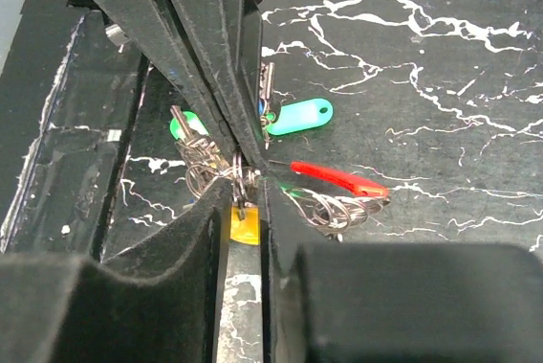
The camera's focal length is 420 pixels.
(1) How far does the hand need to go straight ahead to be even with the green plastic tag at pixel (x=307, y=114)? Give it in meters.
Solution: 0.114 m.
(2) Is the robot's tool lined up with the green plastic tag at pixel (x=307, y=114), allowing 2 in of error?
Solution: No.
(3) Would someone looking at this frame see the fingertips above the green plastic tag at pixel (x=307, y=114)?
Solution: No.
